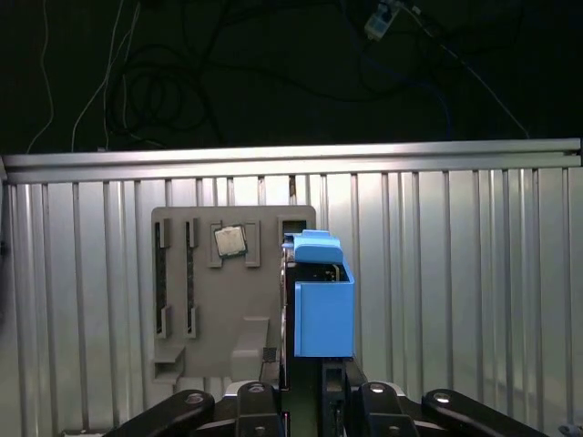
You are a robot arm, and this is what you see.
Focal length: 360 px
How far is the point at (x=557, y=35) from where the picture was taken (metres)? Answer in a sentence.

Along the camera's viewing axis, the point at (x=557, y=35) is 1.321 metres out.

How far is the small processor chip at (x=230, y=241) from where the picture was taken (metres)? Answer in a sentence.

Along the camera's viewing axis, the small processor chip at (x=230, y=241) is 0.443 metres out.

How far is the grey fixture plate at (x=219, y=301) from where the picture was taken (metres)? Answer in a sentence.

Along the camera's viewing axis, the grey fixture plate at (x=219, y=301) is 0.456 metres out.

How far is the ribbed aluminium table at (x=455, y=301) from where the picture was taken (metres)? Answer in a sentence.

Along the camera's viewing axis, the ribbed aluminium table at (x=455, y=301) is 0.469 metres out.

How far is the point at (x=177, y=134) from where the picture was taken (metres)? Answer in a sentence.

Along the camera's viewing axis, the point at (x=177, y=134) is 1.287 metres out.

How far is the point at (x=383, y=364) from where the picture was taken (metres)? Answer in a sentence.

Along the camera's viewing axis, the point at (x=383, y=364) is 0.468 metres out.

